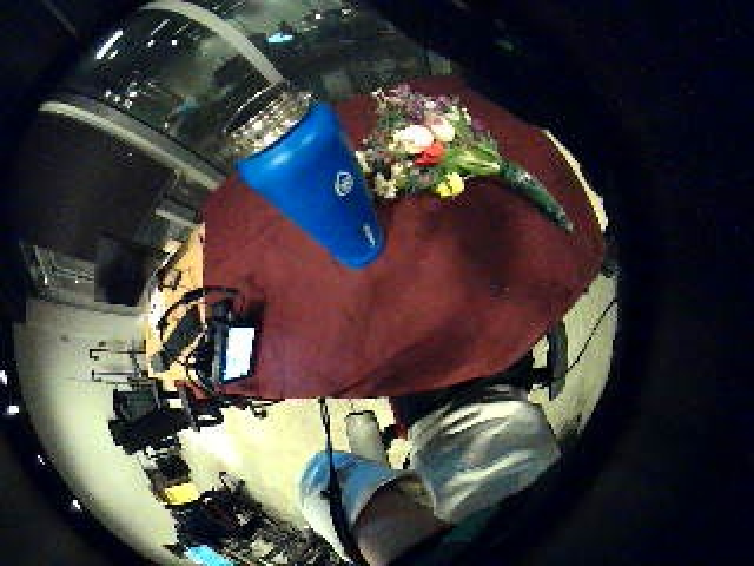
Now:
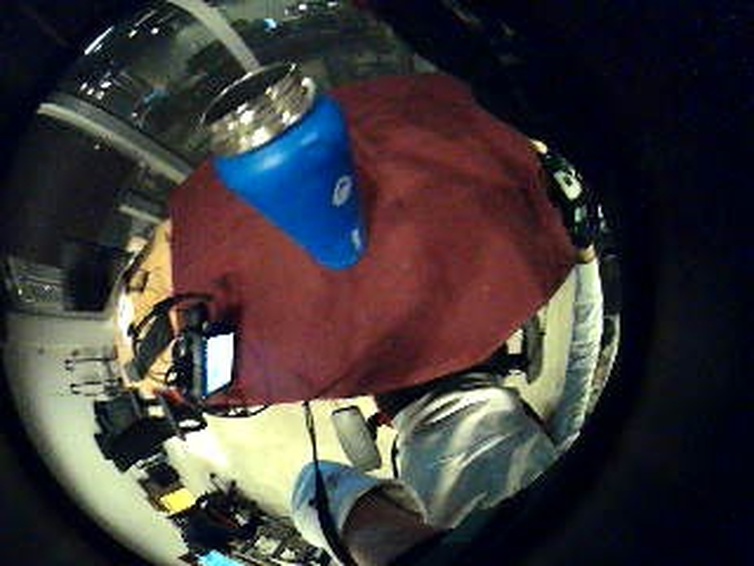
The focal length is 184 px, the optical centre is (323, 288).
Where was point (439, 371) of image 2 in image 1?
[462, 376]
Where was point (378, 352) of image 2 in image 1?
[394, 354]
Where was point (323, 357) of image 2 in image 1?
[340, 356]
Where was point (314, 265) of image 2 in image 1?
[335, 265]
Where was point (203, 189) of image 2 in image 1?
[234, 194]
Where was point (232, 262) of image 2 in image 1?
[257, 261]
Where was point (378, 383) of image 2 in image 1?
[397, 385]
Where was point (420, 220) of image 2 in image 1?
[440, 220]
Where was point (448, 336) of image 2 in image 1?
[469, 340]
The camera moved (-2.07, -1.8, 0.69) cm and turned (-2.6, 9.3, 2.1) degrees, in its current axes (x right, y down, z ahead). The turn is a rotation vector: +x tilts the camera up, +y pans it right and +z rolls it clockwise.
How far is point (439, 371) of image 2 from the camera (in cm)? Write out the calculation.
In image 1: (462, 376)
Lens distortion: too large to triangulate
Depth by eye ≈ 28.5 cm
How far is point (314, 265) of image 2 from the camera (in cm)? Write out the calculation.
In image 1: (335, 265)
Lens distortion: small
Corrected for the turn = (335, 265) rotated by (2.6, -9.3, -2.1) degrees = (304, 256)
Shift in x = 304 − 314 = -10 px
Pixels from centre = 304 − 323 = -19 px
Depth = (focal length × move right − pixels from centre × move ahead) / shift = (184 × (-2.07) − (-19) × 0.69) / (-10) = (-380.88 − (-13.11)) / (-10) = -367.77 / (-10) = 36.8 cm
